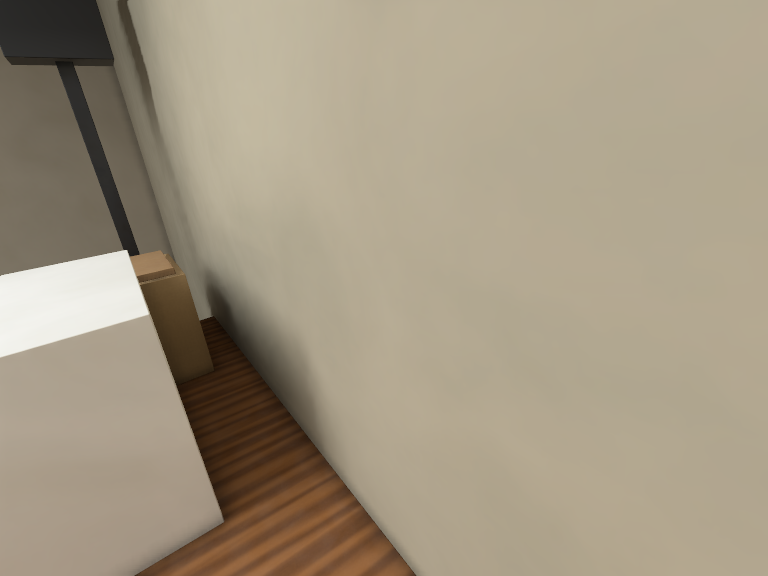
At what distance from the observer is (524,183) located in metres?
0.232

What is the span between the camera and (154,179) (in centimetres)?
187.2

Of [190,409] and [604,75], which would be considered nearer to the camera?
[604,75]

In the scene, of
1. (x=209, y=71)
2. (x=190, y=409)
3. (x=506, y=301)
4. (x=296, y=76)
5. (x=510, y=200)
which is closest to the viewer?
(x=510, y=200)

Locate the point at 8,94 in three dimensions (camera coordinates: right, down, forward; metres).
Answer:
(-1.675, -0.863, 1.675)

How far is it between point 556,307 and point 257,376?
3.367 feet

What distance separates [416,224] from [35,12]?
131.2 cm

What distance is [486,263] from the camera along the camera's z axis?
10.86 inches

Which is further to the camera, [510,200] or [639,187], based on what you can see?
[510,200]

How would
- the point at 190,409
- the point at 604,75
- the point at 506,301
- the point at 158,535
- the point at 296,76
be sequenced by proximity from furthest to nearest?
the point at 190,409, the point at 158,535, the point at 296,76, the point at 506,301, the point at 604,75

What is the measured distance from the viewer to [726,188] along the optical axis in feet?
0.516

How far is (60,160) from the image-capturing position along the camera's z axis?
182.9 centimetres

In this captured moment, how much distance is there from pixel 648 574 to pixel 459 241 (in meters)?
0.252

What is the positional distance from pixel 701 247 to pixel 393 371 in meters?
0.322

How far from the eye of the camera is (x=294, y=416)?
0.914 meters

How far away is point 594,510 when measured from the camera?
0.262m

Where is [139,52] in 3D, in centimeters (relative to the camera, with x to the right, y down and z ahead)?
(-76.7, -73.9, 117.8)

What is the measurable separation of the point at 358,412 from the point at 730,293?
48.1 cm

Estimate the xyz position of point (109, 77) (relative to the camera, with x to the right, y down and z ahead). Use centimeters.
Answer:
(-135.9, -104.2, 185.9)

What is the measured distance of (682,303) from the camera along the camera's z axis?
182 millimetres

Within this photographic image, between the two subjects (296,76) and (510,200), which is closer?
(510,200)

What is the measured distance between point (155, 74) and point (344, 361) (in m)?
1.068

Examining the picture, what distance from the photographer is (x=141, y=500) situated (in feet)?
1.911
